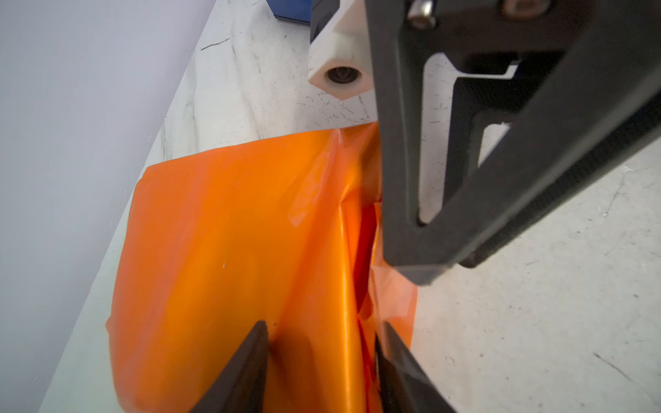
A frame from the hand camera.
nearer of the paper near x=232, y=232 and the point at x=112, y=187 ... paper near x=232, y=232
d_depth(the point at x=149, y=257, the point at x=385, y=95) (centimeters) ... 8
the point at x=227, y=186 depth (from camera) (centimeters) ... 13
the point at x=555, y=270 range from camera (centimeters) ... 13
